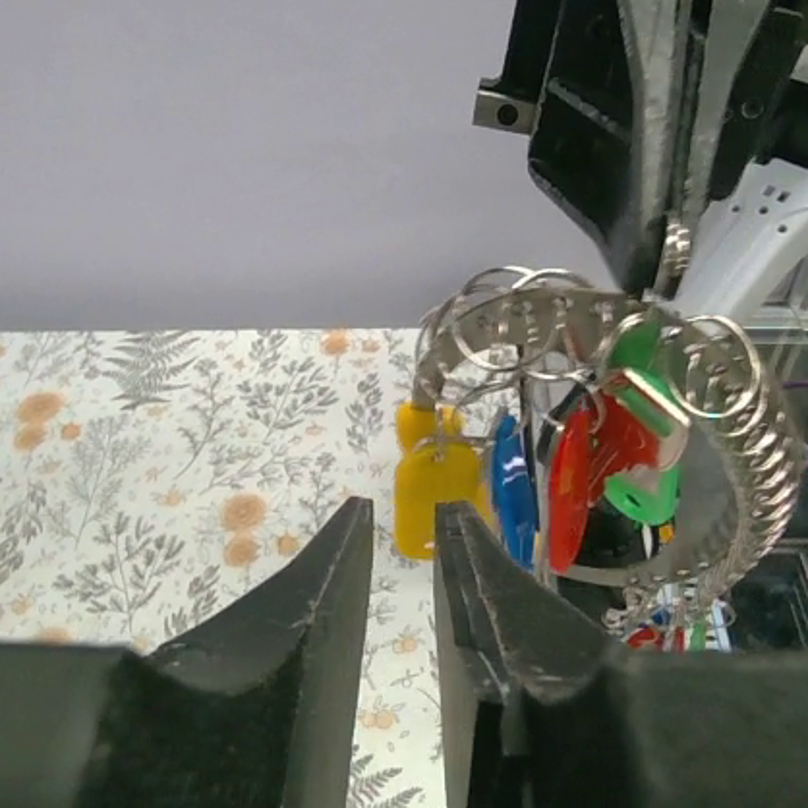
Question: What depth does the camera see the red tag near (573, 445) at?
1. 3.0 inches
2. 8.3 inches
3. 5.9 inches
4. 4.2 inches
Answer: 3. 5.9 inches

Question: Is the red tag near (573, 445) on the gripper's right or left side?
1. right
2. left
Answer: 1. right

